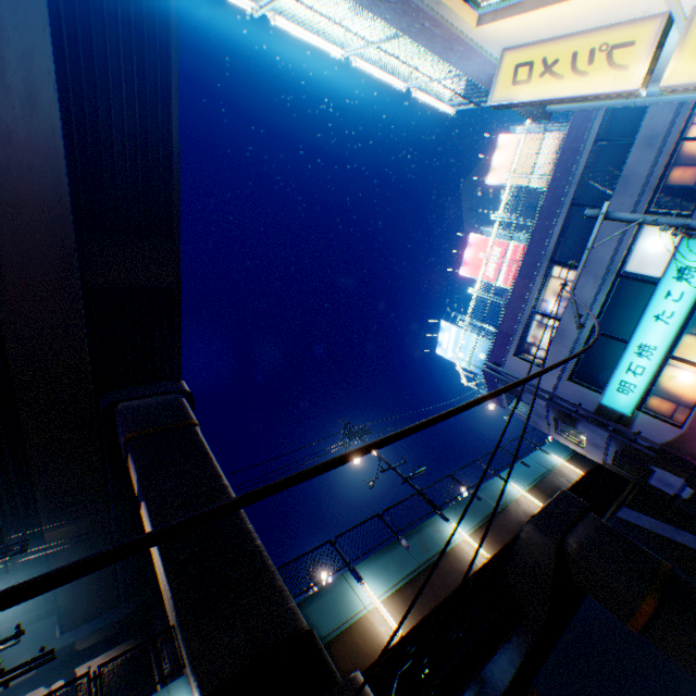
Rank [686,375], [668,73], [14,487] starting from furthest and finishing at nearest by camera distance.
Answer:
[14,487] > [686,375] > [668,73]

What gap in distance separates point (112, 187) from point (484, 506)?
2228 centimetres

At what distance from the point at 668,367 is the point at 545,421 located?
21.7 ft

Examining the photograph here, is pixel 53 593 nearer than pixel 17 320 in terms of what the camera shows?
No

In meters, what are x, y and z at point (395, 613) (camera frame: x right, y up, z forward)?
(1.55, -8.69, 11.37)

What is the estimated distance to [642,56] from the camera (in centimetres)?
508

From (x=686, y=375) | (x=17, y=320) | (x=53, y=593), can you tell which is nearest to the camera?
(x=17, y=320)

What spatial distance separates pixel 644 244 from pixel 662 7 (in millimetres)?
13865

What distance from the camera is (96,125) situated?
14234 mm

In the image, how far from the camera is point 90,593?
20.8 meters

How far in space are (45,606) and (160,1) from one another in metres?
31.8

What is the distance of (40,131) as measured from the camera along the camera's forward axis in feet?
40.1

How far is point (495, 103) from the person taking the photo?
679cm

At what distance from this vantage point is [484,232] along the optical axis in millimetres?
23422

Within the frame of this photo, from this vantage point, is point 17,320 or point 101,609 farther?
point 101,609

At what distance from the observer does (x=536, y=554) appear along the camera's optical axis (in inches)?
584

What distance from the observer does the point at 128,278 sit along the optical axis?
16.8 m

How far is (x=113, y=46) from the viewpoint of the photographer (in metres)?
13.7

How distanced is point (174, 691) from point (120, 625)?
1891cm

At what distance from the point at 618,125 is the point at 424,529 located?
1986 centimetres

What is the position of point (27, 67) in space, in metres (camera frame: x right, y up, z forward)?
(-10.57, 9.24, 11.48)

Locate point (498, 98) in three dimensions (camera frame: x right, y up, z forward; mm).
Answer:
(2911, 4824, 6727)

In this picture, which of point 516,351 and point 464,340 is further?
point 464,340
